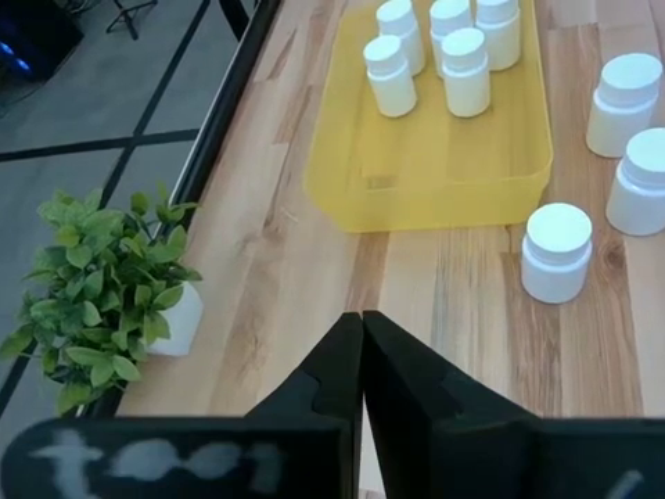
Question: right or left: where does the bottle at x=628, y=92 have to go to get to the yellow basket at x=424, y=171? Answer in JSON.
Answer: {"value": "left"}

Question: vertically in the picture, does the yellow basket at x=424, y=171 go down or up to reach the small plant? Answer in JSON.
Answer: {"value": "down"}

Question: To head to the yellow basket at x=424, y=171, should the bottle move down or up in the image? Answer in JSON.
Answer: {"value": "down"}

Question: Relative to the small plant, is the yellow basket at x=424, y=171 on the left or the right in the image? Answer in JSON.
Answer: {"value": "right"}

